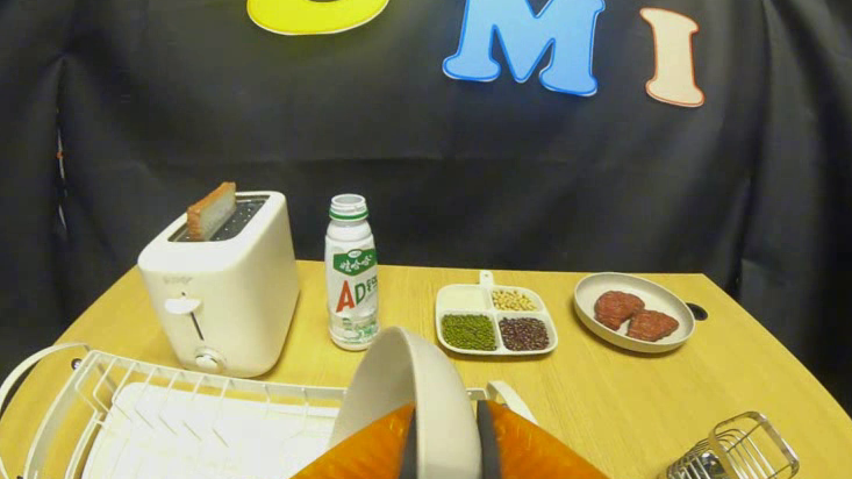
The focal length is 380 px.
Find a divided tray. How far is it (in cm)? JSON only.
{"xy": [495, 319], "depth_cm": 50.6}
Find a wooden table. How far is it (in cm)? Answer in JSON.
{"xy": [632, 394], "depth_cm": 39.0}
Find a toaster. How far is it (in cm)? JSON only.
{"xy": [222, 284], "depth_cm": 28.0}
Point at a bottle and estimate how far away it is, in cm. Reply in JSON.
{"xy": [351, 272], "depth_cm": 36.1}
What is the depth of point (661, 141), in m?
0.755
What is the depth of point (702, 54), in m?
0.665
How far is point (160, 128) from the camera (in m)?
0.515
